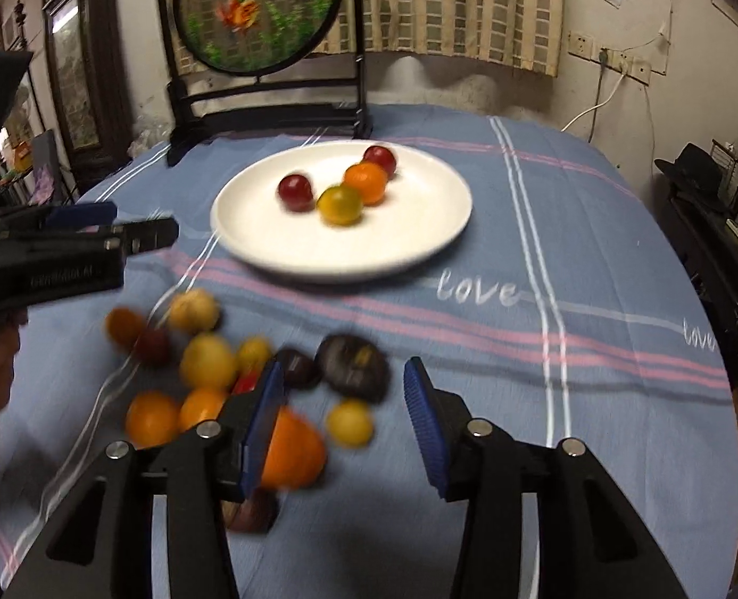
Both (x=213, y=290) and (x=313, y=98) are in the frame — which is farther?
(x=313, y=98)

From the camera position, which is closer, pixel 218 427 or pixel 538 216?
pixel 218 427

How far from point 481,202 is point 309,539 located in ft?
1.108

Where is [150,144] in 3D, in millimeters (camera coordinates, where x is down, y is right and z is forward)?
(-680, -954, 1085)

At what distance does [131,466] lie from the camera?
0.053m

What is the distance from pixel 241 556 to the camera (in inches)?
4.87

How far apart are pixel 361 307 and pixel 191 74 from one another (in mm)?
1410

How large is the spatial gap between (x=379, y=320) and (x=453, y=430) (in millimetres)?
157

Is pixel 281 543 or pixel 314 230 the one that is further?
pixel 314 230

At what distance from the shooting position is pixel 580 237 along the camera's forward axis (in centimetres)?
28.4

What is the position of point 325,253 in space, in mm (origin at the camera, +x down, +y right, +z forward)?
(-39, -37, 278)

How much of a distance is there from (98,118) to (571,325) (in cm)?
178.7

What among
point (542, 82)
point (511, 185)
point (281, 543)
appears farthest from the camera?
point (542, 82)

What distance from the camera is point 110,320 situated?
0.193 meters

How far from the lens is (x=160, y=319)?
0.230m

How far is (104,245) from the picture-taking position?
0.091 m

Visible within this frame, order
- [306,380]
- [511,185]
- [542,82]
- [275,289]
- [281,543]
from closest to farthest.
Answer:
[281,543] < [306,380] < [275,289] < [511,185] < [542,82]

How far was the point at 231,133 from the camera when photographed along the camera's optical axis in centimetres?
53.0

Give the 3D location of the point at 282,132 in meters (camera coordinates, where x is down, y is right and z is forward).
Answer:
(-0.290, -0.148, 0.502)

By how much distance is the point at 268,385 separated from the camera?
0.098m

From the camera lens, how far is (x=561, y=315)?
220mm

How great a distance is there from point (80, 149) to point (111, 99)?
0.408 m

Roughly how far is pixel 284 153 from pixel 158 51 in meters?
1.309
